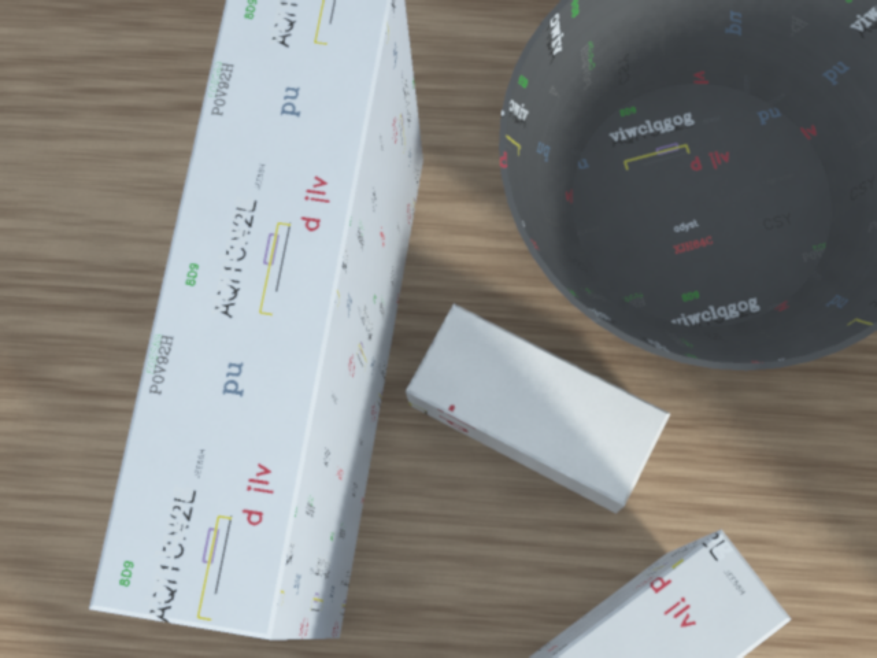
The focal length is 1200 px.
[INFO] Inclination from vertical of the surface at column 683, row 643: 90 deg
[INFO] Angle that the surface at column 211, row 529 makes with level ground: 0 deg
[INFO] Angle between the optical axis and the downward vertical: 14 deg
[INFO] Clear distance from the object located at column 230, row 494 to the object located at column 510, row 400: 0.9 centimeters
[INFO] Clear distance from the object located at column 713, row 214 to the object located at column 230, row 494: 2.4 centimeters
